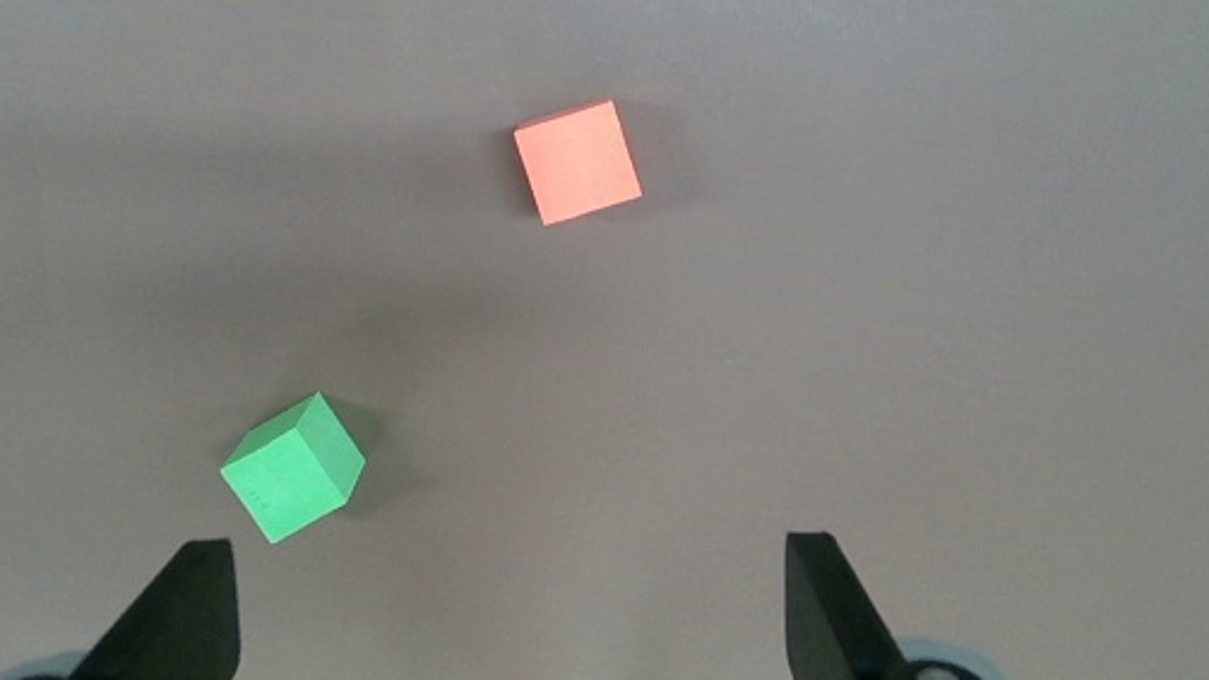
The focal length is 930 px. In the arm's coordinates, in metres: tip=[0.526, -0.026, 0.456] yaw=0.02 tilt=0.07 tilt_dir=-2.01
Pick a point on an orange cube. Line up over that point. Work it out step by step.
Orange cube: pixel (575, 154)
Spot straight below the gripper: (568, 191)
Error right in the image ≈ 0.004 m
Error up in the image ≈ 0.022 m
Image right, in the arm's axes = (cos(yaw), sin(yaw)) = (cos(0.02), sin(0.02)) = (1.000, 0.020)
Image up, in the arm's axes = (-sin(yaw), cos(yaw)) = (-0.020, 1.000)
Move = error right · image right + error up · image up = 0.004 · (1.000, 0.020) + 0.022 · (-0.020, 1.000) = (0.004, 0.022) m
Goal = tip + move = (0.526, -0.026) + (0.004, 0.022) = (0.530, -0.004) m
Length of the move = √(0.004² + 0.022²) = 0.022 m
Already lined up (within 0.02 m)? 0.022 ≥ 0.02, so no
